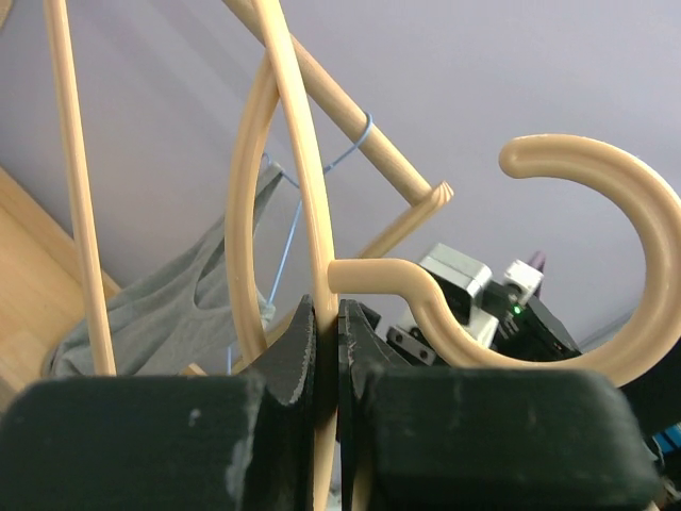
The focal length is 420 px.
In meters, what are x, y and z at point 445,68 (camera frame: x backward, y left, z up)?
(-0.564, -0.141, 0.257)

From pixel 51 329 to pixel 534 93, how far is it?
2.580 feet

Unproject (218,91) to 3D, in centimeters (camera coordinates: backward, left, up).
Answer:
(-63.5, 18.8, 25.5)

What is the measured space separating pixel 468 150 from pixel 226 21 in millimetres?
397

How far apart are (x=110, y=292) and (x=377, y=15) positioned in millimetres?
616

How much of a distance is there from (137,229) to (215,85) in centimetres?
29.2

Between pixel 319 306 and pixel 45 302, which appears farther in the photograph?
pixel 45 302

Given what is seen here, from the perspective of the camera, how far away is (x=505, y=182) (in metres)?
0.59

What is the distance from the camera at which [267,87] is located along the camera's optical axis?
12.6 cm

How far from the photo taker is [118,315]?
2.078 ft

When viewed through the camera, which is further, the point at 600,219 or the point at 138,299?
the point at 138,299

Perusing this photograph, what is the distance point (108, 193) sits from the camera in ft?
2.39

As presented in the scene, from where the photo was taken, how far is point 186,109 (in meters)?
0.65

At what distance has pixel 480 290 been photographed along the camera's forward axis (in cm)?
25.0

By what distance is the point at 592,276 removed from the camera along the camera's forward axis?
609mm

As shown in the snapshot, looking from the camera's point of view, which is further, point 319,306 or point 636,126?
point 636,126

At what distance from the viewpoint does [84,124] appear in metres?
0.69
